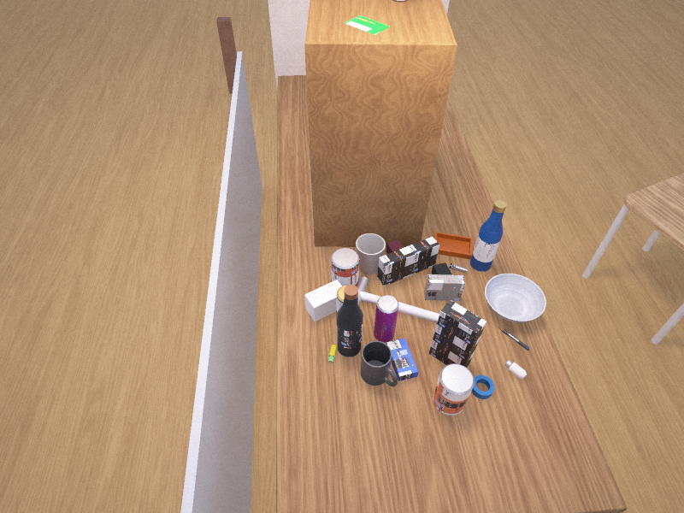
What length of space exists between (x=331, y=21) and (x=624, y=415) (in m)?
1.66

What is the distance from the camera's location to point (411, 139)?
1169 millimetres

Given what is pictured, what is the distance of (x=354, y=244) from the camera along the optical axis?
1442 millimetres

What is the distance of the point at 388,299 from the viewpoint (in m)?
1.16

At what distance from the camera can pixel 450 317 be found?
1.07 meters

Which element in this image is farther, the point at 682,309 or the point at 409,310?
the point at 682,309

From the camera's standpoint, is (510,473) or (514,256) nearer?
(510,473)

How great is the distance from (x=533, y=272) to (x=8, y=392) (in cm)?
218.8

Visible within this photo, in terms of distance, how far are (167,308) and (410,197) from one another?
1.25 m

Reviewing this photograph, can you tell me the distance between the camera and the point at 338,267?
1257mm

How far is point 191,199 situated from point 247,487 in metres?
1.51

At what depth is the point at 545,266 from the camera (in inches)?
88.10

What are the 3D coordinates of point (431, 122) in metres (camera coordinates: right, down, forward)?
(0.208, -0.312, 1.134)

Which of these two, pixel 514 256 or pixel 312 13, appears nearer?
pixel 312 13

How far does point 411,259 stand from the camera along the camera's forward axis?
132.3 centimetres

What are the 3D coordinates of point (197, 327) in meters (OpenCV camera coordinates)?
(-0.592, 0.290, 2.001)

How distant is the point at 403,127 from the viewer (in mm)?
1145
